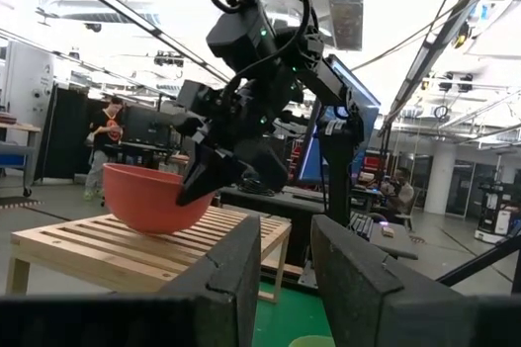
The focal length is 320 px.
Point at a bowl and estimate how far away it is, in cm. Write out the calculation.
Location: (145, 197)
Endpoints: (103, 192), (204, 212)
Apparent size = sqrt((204 - 103)^2 + (212 - 192)^2) = 103 px
Real size ≈ 12.0 cm
Distance from the camera = focal length * real size / apparent size = 320 * 12.0 / 103 = 37.3 cm
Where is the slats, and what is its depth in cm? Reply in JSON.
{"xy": [127, 250], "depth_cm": 36.1}
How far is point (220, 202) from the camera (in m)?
1.29
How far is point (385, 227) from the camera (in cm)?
141.0
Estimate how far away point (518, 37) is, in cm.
368.2
